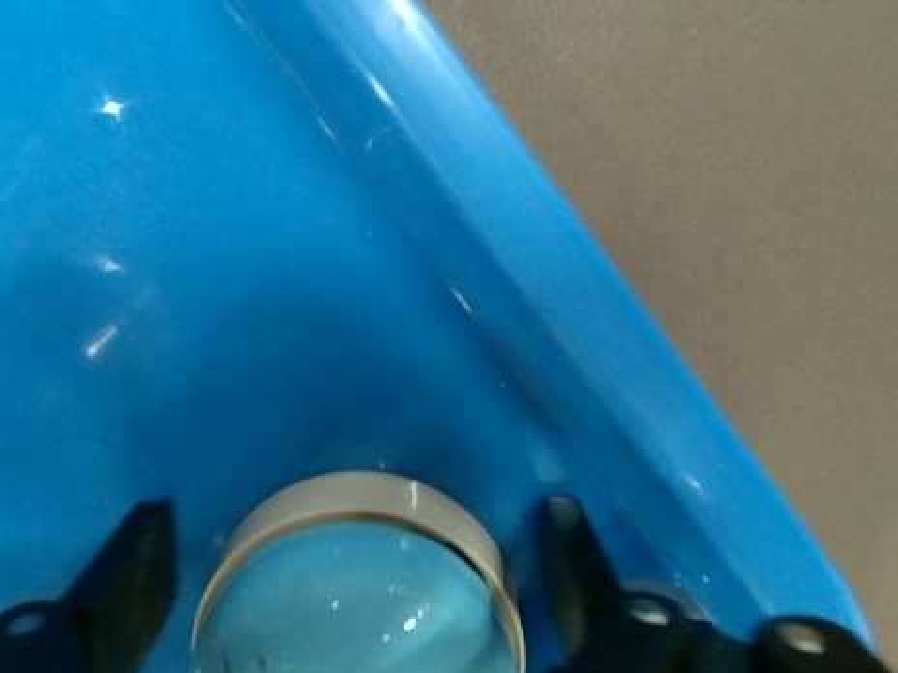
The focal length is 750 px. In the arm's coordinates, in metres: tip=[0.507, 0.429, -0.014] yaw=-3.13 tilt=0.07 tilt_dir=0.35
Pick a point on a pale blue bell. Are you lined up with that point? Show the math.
Pale blue bell: pixel (360, 614)
Going straight down, the gripper lands at: (357, 522)
Gap right in the image ≈ 0.006 m
Gap up in the image ≈ 0.007 m, after correcting for the viewing angle (in raw pixels, the point is below the landing spot)
Image right, in the arm's axes = (cos(yaw), sin(yaw)) = (cos(-3.13), sin(-3.13)) = (-1.000, -0.012)
Image up, in the arm's axes = (-sin(yaw), cos(yaw)) = (0.012, -1.000)
Move = gap right × image right + gap up × image up = 0.006 × (-1.000, -0.012) + 0.007 × (0.012, -1.000) = (-0.006, -0.007) m
Goal = tip + move = (0.507, 0.429) + (-0.006, -0.007) = (0.501, 0.422) m
Distance to move = √((-0.006)² + (-0.007)²) = 0.009 m
Lined up (within 0.02 m)? 0.009 < 0.02, so yes
